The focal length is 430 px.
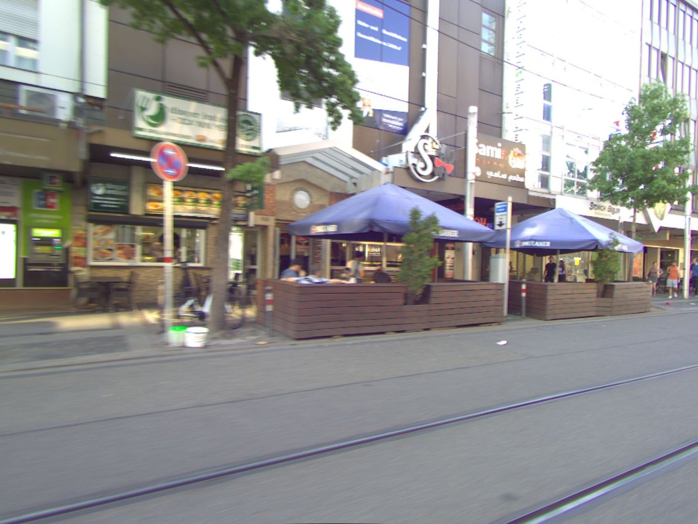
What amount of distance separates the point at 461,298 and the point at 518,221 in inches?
258

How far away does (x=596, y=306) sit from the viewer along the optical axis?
13.5 meters

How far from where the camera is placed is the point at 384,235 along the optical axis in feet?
46.6

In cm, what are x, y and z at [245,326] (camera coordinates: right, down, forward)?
(-217, 129, 891)

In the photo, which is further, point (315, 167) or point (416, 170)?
point (315, 167)

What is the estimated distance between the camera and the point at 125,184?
1057 cm

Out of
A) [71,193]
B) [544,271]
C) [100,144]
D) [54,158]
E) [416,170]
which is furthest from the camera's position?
[544,271]

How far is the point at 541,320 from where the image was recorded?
11.1m

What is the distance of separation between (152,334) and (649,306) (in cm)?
1585

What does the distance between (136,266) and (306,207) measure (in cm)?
527

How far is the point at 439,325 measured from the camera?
31.9ft

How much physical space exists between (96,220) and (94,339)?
190 inches

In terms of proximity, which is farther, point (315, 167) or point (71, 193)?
point (315, 167)

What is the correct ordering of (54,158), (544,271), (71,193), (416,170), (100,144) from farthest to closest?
(544,271), (416,170), (71,193), (100,144), (54,158)

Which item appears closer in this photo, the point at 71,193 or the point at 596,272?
the point at 71,193

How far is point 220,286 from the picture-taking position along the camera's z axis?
26.7ft

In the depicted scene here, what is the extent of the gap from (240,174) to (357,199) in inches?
133

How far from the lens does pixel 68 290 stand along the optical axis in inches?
408

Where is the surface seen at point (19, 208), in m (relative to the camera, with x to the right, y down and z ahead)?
(-7.68, -1.20, 9.82)

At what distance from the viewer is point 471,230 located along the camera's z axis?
34.9 feet

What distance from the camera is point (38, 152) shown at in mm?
7985

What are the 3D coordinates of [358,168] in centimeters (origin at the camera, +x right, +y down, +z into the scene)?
(29, -280, 1350)

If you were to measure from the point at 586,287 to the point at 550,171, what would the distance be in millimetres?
9338
